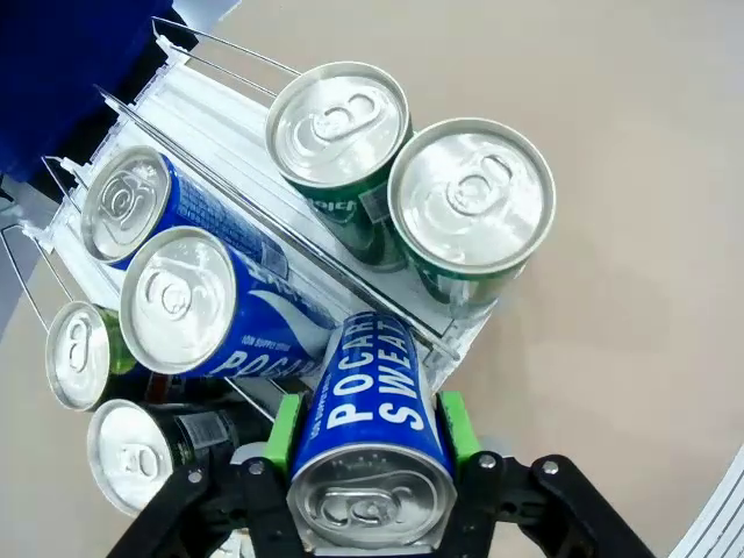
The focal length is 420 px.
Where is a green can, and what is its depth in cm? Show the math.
Pixel: (471, 197)
Edge pixels: (402, 151), (526, 258)
Size in the image = √((526 − 402)² + (258 − 151)²) = 164 px
Physical size ≈ 5.1 cm
Depth = focal length × physical size ÷ size in the image = 420 × 5.1 ÷ 164 = 13.1 cm
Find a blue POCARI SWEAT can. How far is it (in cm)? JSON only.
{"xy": [205, 313], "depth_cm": 12.7}
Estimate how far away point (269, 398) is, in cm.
24.1
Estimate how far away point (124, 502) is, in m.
0.14
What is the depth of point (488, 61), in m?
0.29
